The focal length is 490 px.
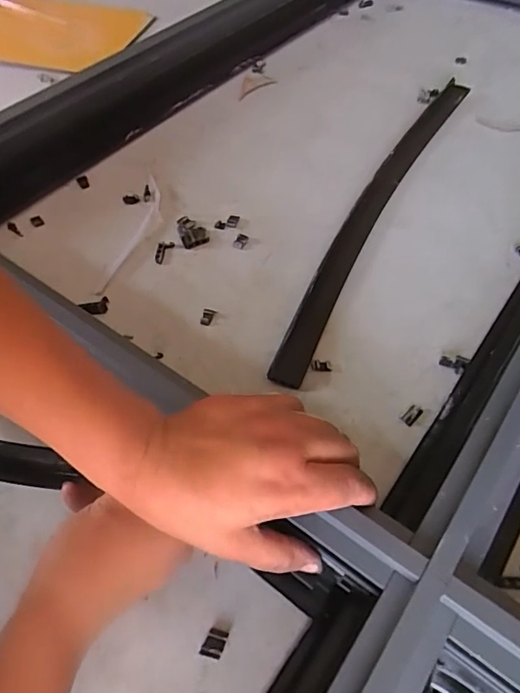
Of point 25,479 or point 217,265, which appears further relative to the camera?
point 217,265

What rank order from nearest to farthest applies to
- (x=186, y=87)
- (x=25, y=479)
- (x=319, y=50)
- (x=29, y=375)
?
(x=29, y=375)
(x=25, y=479)
(x=186, y=87)
(x=319, y=50)

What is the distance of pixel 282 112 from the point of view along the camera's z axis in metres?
0.68

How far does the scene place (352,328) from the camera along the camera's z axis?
1.490 ft

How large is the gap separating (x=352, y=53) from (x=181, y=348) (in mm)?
629

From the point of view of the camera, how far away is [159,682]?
0.978ft

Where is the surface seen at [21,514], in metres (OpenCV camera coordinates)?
(-0.175, 0.123, 0.362)

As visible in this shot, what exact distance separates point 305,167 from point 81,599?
0.52 meters

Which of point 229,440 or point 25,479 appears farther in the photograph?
point 25,479

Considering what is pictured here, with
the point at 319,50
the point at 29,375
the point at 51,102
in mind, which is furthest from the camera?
the point at 319,50

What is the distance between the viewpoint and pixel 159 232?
53.3cm

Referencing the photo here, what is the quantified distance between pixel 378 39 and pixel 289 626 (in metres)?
0.88

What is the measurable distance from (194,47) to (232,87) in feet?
0.24

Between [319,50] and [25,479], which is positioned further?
[319,50]

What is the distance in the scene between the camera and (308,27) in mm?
852

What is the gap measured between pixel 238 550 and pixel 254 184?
437mm

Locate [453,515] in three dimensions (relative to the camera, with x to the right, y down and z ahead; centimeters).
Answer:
(11.0, 9.6, 28.0)

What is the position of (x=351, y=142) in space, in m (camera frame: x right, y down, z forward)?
(0.118, -0.263, 0.639)

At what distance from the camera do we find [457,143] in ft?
2.08

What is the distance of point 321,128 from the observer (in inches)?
25.88

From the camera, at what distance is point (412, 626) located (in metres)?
0.25

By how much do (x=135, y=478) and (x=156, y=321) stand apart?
0.762 feet

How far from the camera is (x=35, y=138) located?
56.5cm
